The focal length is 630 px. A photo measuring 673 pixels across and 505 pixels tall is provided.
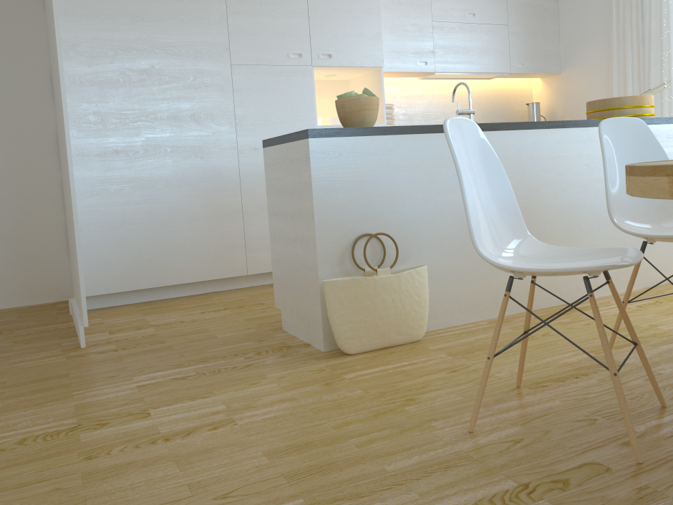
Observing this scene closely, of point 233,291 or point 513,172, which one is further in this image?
point 233,291

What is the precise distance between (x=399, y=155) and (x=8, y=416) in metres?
1.83

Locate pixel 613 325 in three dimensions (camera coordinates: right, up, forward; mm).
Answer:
(1231, -324, 2824)

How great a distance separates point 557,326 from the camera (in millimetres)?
2879

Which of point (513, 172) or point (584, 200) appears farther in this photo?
point (584, 200)

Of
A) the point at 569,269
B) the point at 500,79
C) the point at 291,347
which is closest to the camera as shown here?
the point at 569,269

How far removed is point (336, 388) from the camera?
2.26 metres

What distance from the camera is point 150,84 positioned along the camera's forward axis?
406cm

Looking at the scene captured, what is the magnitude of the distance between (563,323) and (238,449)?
1734mm

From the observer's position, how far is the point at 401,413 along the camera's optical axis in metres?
1.99

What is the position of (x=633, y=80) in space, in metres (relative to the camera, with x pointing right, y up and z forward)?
(2.39, 1.38, 5.00)

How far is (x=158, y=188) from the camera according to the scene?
4.14 meters

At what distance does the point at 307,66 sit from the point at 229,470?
3398mm

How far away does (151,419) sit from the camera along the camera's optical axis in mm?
2100

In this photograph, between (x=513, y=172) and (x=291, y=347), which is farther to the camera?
(x=513, y=172)

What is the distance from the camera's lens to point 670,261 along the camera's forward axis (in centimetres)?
363

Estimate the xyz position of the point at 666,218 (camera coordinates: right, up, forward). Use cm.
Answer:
(128, 13, 243)

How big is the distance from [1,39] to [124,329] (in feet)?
7.44

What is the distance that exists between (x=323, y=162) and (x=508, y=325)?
1153 mm

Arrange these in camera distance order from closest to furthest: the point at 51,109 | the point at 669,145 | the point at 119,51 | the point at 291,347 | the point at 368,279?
the point at 368,279 → the point at 291,347 → the point at 669,145 → the point at 119,51 → the point at 51,109

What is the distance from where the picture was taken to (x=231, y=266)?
14.4ft

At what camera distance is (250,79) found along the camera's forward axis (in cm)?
433

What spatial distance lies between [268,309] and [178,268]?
2.82 feet
